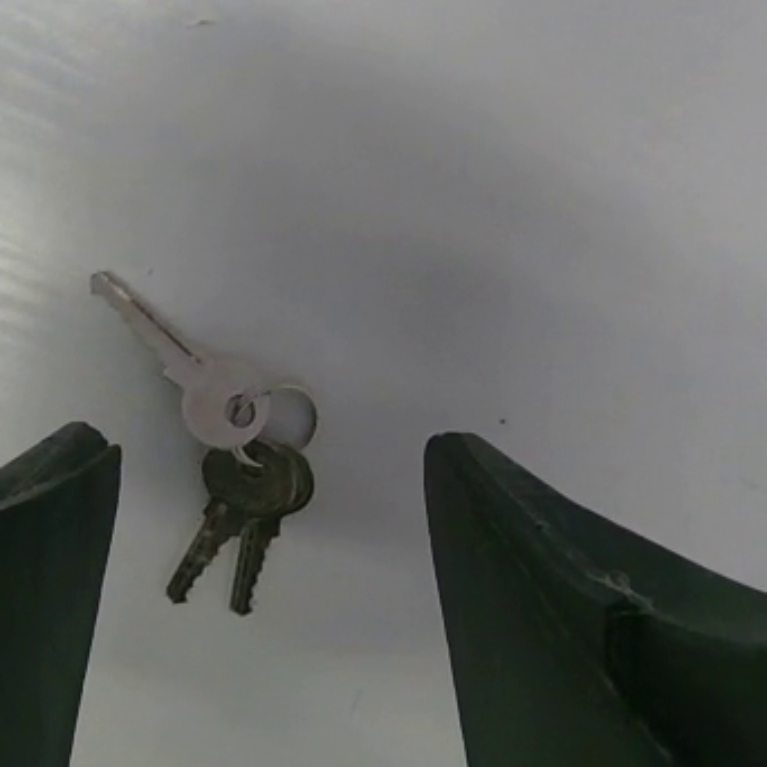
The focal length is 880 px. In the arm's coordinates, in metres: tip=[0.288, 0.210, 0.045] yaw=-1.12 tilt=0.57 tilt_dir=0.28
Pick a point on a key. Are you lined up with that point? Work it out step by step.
Key: at (223, 389)
Spot straight below the gripper: (254, 378)
Gap right in the picture ~ -0.005 m
Gap up in the picture ~ -0.002 m
Picture right, in the arm's axes = (cos(yaw), sin(yaw)) = (cos(-1.12), sin(-1.12)) = (0.436, -0.900)
Picture up, in the arm's axes = (-sin(yaw), cos(yaw)) = (0.900, 0.436)
Move = gap right * picture right + gap up * picture up = -0.005 * (0.436, -0.900) + (-0.002) * (0.900, 0.436) = (-0.004, 0.004) m
Target = tip + move = (0.288, 0.210) + (-0.004, 0.004) = (0.284, 0.214) m
Length of the move = sqrt((-0.004)**2 + 0.004**2) = 0.006 m
Lined up (within 0.02 m)? 0.006 < 0.02, so yes
